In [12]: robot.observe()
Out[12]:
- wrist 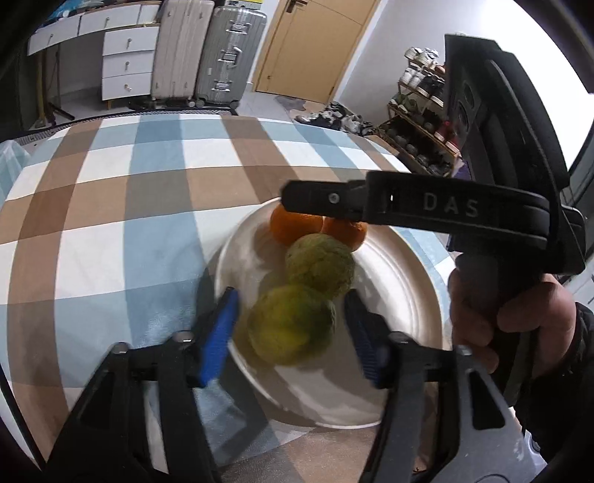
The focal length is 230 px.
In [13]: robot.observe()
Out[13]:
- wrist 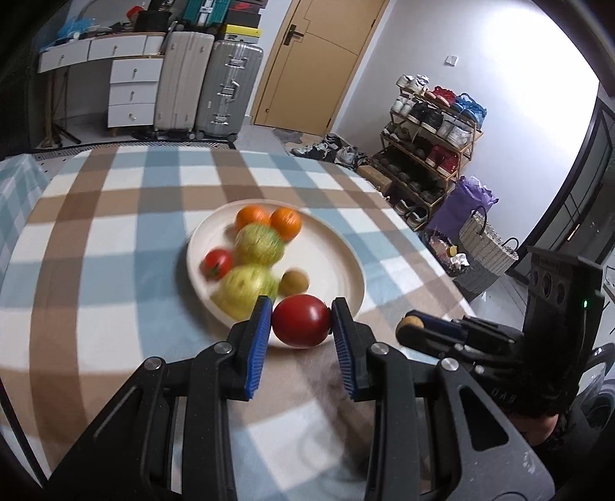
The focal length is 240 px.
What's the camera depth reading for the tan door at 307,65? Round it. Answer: approx. 188 cm
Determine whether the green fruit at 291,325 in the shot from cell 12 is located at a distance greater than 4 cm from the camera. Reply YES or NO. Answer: YES
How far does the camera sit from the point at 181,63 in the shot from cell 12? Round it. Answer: approx. 101 cm
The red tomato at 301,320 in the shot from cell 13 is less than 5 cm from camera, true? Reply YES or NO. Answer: NO
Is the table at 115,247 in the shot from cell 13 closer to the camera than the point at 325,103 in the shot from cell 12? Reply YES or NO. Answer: YES
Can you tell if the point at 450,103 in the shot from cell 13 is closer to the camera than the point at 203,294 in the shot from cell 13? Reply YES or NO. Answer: NO
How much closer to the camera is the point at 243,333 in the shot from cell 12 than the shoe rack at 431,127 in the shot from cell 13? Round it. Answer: 119 cm
